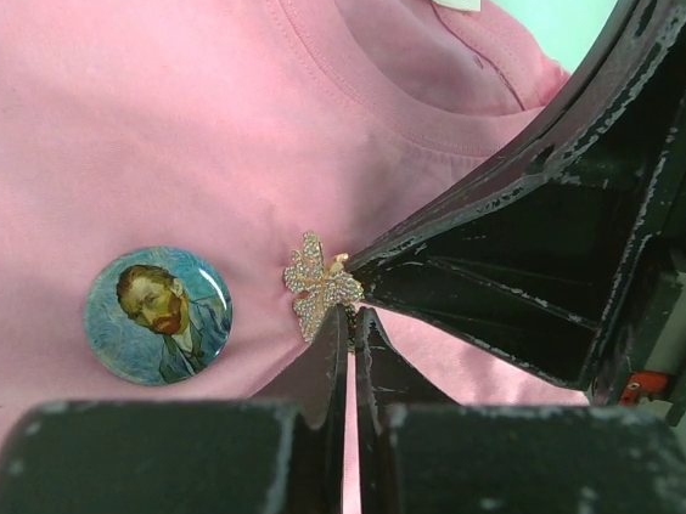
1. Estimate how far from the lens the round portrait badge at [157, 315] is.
15.0 cm
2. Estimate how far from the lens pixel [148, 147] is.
15.2 cm
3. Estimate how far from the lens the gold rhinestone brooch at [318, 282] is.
16.4 cm
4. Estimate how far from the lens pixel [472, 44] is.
18.7 cm
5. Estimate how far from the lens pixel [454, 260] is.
14.0 cm
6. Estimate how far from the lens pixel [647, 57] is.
8.4 cm
